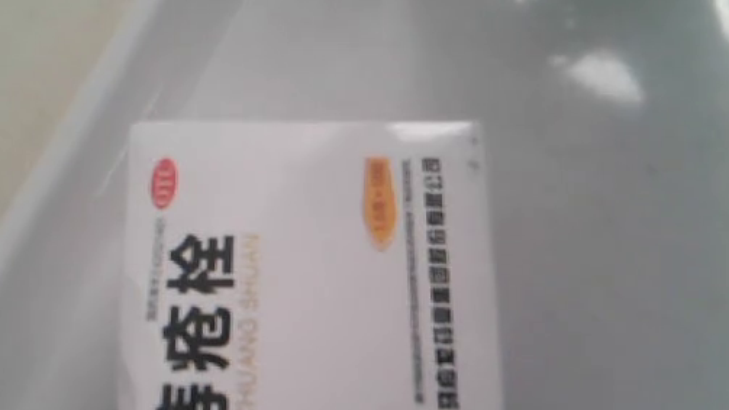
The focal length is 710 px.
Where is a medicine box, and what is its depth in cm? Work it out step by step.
Pixel: (313, 399)
Edges: (118, 388), (502, 388)
Apparent span = 502 - 118 = 384 px
True span ~ 5.3 cm
Depth = focal length * true span / apparent span = 710 * 5.3 / 384 = 9.8 cm
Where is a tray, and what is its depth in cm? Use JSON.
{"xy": [632, 252], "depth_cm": 14.2}
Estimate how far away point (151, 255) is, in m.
0.11
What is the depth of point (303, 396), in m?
0.10
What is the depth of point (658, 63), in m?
0.16
